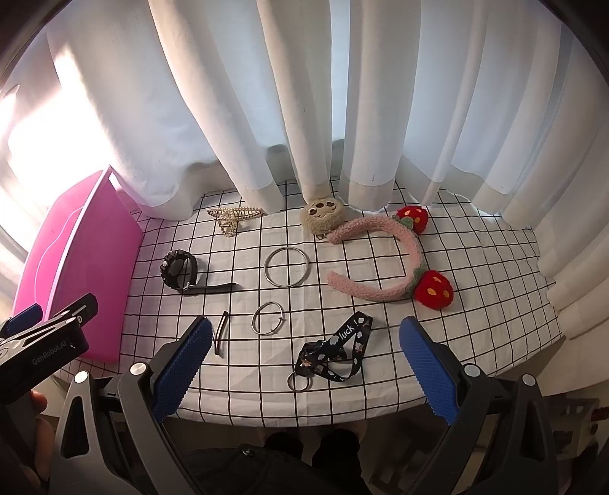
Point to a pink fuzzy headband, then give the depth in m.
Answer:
[381, 259], 0.372 m

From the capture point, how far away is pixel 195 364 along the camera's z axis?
87 mm

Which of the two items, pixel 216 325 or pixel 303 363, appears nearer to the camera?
pixel 303 363

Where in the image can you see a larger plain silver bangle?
(286, 267)

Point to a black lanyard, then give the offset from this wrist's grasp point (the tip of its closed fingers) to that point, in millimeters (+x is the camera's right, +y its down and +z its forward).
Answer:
(334, 352), offset (34, 80, 146)

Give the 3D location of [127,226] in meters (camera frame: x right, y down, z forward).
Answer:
(-0.361, -0.065, 0.369)

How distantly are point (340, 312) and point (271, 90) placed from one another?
371 mm

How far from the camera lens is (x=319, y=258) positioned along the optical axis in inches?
14.93

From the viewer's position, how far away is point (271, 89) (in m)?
0.307

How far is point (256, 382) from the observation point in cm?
28.7

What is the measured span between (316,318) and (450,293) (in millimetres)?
207

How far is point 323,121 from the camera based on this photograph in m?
0.319

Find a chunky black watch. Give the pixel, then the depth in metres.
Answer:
[180, 269], 0.374 metres

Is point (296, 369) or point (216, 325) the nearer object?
point (296, 369)

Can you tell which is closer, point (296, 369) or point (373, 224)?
point (296, 369)

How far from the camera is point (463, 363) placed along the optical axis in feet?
0.895

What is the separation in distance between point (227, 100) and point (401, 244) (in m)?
0.350

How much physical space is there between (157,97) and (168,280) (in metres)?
0.320

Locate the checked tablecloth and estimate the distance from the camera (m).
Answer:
[476,323], 0.300 m

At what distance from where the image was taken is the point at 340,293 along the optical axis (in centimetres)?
34.8

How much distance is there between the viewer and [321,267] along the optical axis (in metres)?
0.371

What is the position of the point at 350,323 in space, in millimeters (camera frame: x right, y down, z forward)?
(57, 83, 292)

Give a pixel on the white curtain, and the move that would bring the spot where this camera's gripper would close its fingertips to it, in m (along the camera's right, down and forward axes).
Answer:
(304,95), offset (-0.003, -0.233, 0.103)
